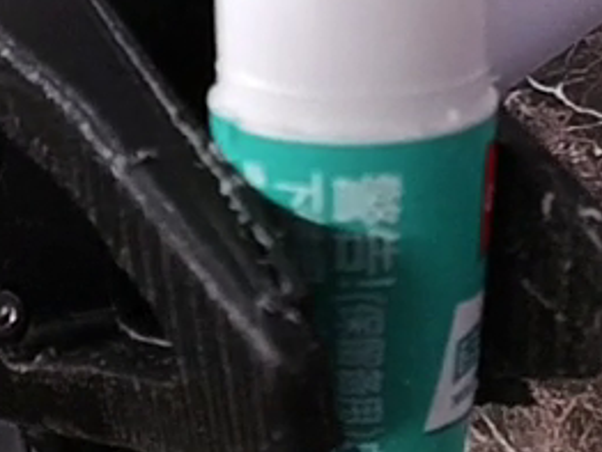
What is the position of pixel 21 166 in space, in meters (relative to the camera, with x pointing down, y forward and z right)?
(-0.007, 0.095, -0.035)

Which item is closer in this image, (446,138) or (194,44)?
(446,138)

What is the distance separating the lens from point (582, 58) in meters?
0.609

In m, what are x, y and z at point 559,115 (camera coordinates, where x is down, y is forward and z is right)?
(-0.082, 0.579, 0.199)

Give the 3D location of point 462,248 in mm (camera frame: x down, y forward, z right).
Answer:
(2, 61, 13)

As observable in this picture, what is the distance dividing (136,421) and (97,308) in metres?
0.035

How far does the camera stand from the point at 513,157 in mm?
68

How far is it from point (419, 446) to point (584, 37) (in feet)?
2.057

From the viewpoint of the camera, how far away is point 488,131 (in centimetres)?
5.9

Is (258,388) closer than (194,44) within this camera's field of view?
Yes

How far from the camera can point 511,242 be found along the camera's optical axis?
0.070 m

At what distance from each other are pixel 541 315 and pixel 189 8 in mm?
73

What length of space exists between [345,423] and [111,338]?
0.033m

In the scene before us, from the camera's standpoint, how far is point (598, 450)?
0.389m

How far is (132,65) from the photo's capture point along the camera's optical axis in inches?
2.77

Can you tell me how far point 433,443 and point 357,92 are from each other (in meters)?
0.032

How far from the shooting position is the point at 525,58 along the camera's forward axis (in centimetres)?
66.8

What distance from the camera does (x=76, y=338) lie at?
9.1 cm

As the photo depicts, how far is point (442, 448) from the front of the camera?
0.068 metres

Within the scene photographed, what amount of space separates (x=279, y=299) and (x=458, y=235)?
0.056 ft
